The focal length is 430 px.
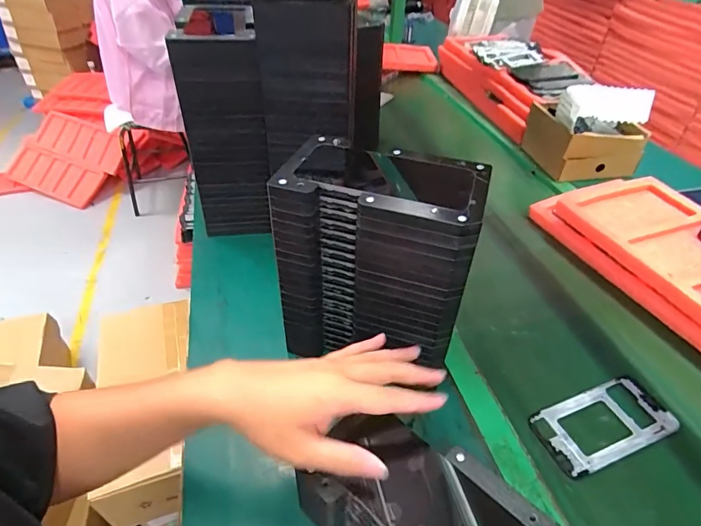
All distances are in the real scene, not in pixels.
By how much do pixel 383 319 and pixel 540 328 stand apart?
30.7 centimetres

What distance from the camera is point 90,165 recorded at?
216.1cm

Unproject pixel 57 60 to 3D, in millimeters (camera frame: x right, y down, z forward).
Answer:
(-1536, -1061, 2239)

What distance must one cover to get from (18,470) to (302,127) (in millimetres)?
474

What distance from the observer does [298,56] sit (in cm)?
53.3

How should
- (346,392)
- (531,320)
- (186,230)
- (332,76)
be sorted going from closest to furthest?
(346,392) → (332,76) → (531,320) → (186,230)

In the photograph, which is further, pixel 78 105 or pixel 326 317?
pixel 78 105

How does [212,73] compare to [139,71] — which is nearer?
[212,73]

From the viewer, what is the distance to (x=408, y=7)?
7.808 ft

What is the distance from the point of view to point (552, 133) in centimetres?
89.8

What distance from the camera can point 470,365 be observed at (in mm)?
528

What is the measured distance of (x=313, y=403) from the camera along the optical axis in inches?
12.72

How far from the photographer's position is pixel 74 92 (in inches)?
87.63

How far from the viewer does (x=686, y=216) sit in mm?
700

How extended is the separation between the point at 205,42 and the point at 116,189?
1.925 meters

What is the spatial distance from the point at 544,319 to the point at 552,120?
47.5 centimetres

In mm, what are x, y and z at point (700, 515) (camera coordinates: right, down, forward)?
(341, 246, 416)

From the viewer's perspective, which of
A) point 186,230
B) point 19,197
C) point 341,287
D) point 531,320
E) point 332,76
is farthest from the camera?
point 19,197

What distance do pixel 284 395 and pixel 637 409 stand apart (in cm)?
42.8

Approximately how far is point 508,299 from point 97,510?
0.756m

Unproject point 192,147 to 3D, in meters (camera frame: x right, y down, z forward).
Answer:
(-0.225, -0.164, 0.608)

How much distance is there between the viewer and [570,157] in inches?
33.78

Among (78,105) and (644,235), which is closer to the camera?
(644,235)
